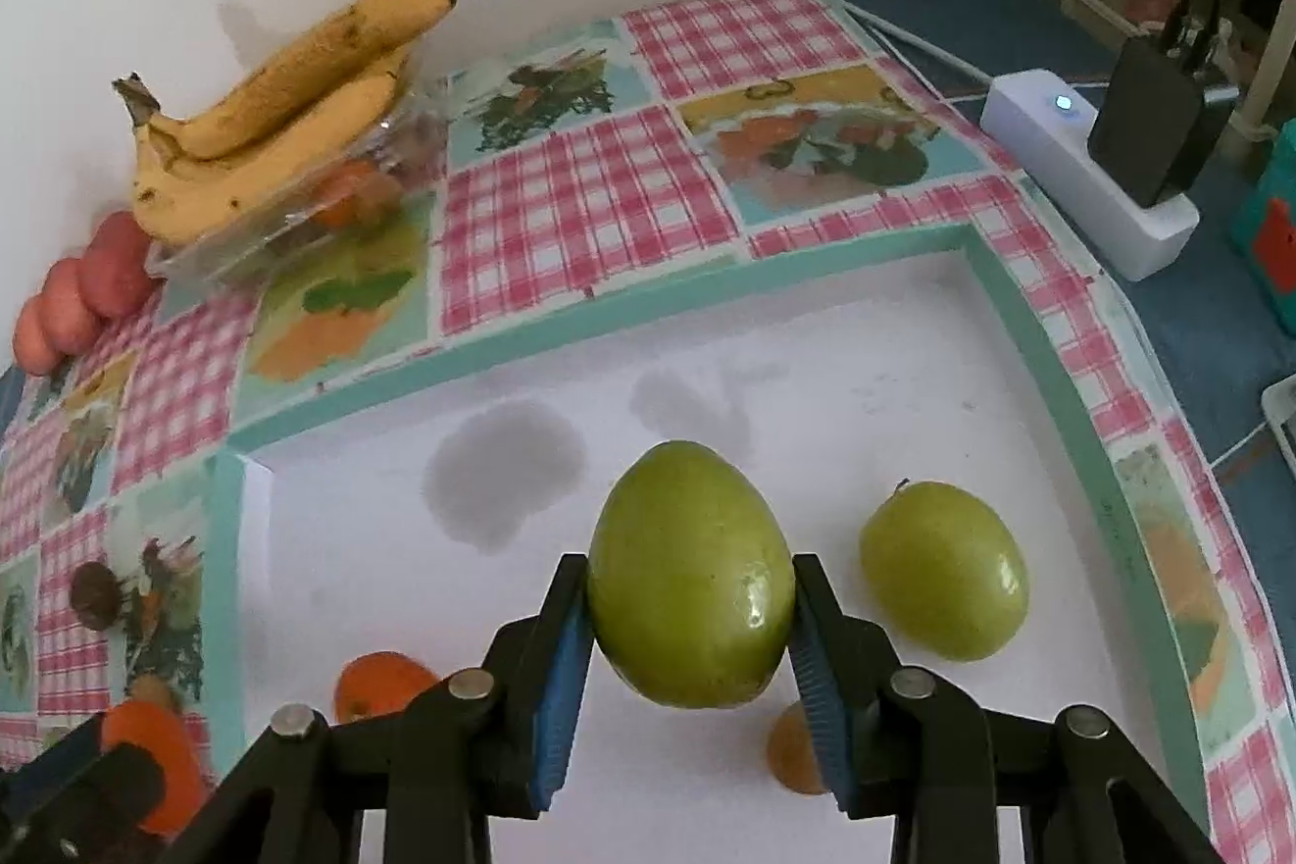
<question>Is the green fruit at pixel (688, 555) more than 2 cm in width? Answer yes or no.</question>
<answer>Yes</answer>
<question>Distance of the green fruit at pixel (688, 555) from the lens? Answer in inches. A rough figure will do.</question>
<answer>4 in.</answer>
